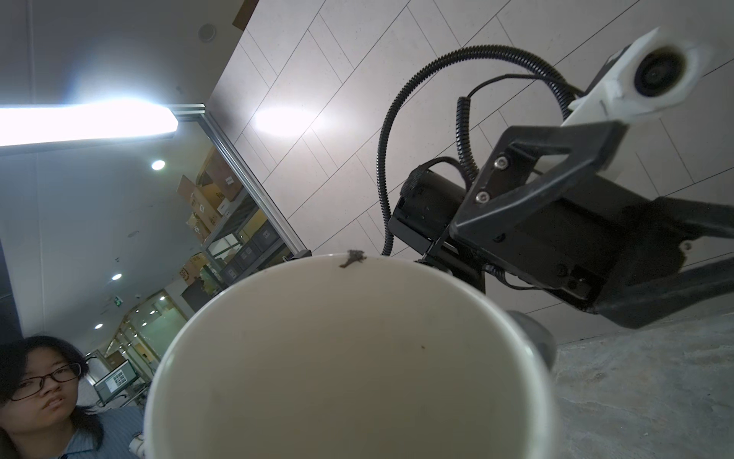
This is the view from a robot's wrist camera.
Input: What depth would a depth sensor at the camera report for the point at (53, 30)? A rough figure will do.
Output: 4 feet
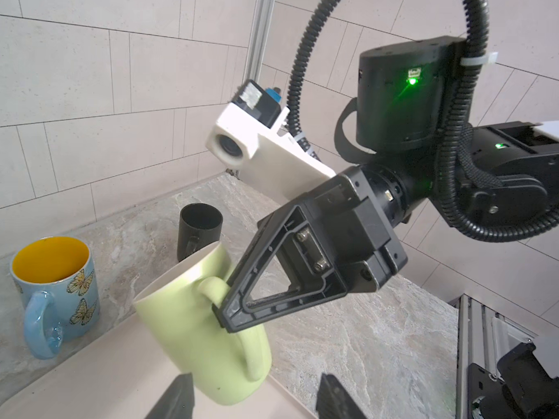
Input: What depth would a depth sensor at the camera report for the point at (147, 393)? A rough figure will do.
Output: 1 foot
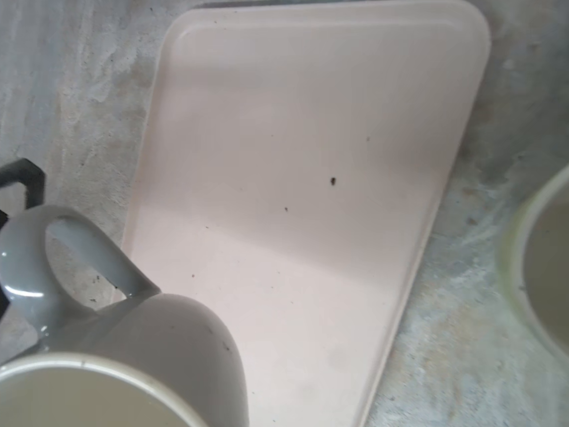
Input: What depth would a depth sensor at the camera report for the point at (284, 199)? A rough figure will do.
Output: 1 foot
